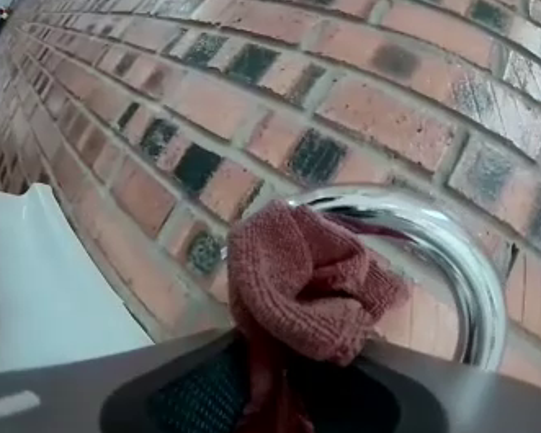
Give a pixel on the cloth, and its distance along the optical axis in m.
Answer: (312, 281), 0.082 m
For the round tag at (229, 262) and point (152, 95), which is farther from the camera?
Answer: No round tag visible.
